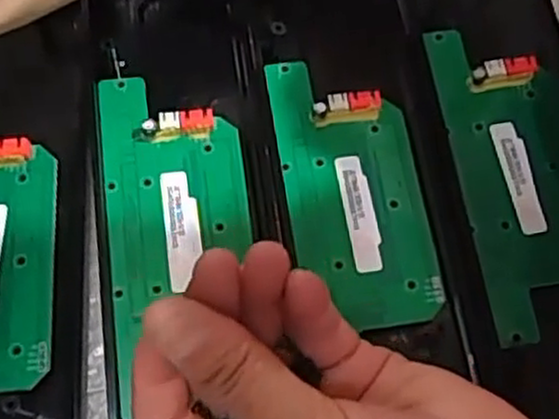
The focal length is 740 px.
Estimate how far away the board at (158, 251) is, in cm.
28.3
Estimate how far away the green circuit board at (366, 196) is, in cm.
29.2
